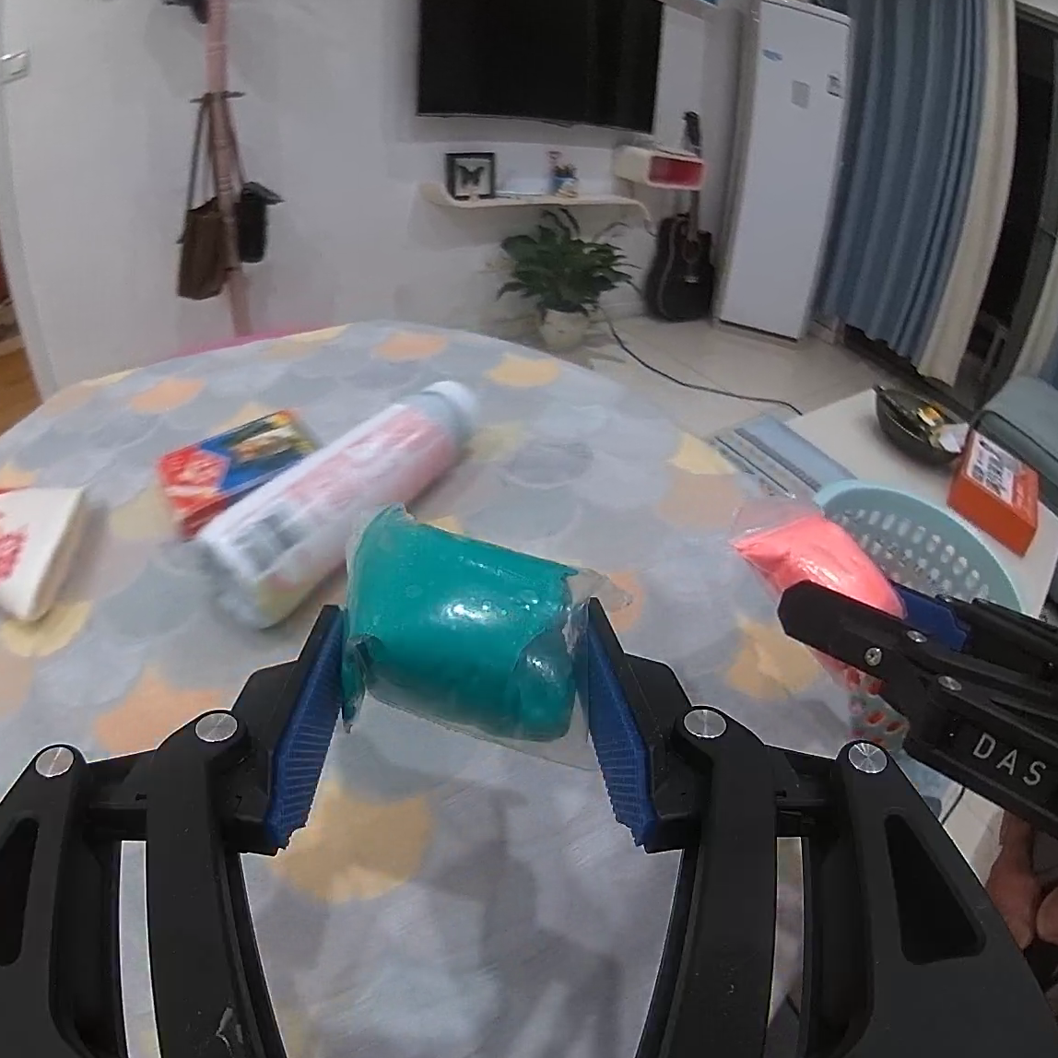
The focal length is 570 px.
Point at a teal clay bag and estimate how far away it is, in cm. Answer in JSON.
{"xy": [464, 641], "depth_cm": 9.8}
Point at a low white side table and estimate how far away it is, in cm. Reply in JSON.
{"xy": [861, 429], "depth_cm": 99.3}
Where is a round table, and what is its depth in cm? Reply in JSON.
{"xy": [4, 697], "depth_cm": 18.0}
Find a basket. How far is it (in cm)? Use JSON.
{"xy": [916, 549], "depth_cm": 43.4}
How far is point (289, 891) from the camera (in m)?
0.142
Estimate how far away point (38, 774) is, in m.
0.052
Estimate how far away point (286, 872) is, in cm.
14.8
